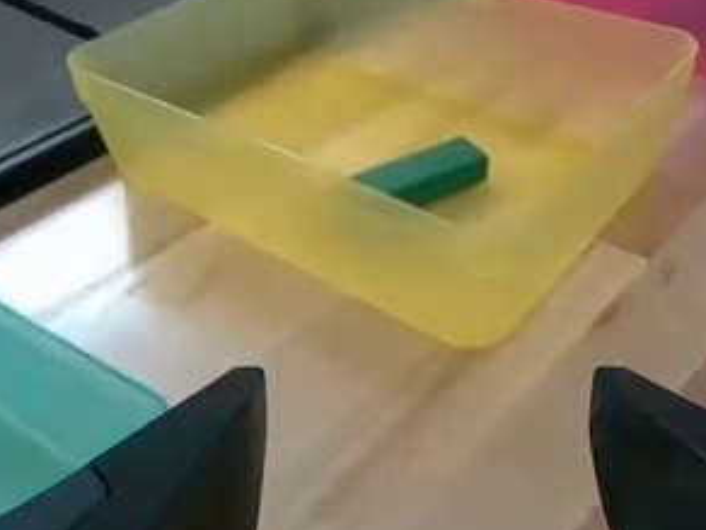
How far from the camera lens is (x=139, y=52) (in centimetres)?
42.0

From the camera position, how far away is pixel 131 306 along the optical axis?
0.347 meters

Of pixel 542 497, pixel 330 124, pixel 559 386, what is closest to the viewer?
pixel 542 497

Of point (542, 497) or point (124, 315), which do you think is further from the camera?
point (124, 315)

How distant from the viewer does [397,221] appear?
0.940 ft

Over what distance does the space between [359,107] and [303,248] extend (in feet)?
0.476

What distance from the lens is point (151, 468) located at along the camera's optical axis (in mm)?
74

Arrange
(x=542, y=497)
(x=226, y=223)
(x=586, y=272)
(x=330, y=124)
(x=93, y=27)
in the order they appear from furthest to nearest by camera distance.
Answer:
1. (x=93, y=27)
2. (x=330, y=124)
3. (x=226, y=223)
4. (x=586, y=272)
5. (x=542, y=497)

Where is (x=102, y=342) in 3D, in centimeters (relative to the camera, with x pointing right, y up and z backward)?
(-10.5, -3.3, -33.1)

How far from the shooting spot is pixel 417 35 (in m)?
0.458

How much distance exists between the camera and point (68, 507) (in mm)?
66

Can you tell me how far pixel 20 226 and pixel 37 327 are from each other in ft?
0.590

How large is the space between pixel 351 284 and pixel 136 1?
306.3 centimetres

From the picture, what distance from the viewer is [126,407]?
0.228 m

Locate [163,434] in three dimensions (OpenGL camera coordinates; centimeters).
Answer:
(-2.0, -1.8, -8.2)

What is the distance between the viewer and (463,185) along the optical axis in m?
0.387

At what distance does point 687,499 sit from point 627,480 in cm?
1.3

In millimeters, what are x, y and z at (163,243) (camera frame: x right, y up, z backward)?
(-91, 10, -378)

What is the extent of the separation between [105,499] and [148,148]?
0.331 metres

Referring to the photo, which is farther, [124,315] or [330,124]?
[330,124]

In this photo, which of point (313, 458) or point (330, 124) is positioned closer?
point (313, 458)

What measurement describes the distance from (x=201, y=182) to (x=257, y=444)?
0.924 ft

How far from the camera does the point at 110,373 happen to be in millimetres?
223
